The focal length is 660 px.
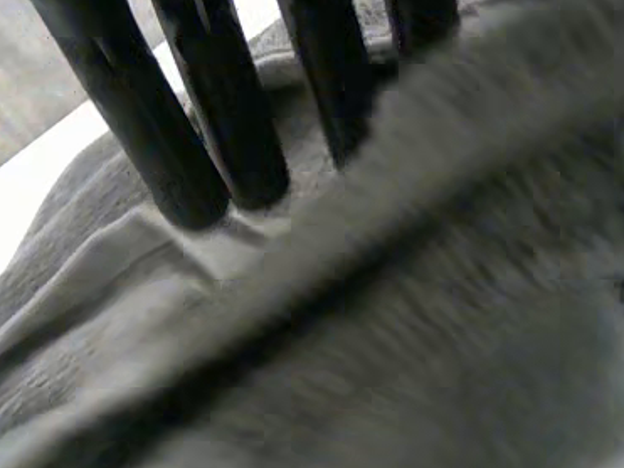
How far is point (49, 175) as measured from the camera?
2.182 feet

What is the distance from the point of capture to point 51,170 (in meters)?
0.67

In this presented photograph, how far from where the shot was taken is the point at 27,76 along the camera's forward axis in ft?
2.44

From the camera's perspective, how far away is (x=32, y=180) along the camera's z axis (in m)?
0.67

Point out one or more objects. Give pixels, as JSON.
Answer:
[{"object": "towel", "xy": [416, 371]}]

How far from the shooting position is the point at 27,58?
0.74m
